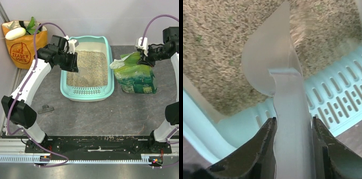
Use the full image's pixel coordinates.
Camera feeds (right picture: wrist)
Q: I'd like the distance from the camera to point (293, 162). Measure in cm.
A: ~11.7 cm
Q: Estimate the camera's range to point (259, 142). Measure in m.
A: ~0.100 m
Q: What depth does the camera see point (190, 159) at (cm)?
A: ~37.6 cm
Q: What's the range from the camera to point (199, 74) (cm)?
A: ~34.4 cm
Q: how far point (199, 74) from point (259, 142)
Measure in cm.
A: ~26.8 cm
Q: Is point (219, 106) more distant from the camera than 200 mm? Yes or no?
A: Yes
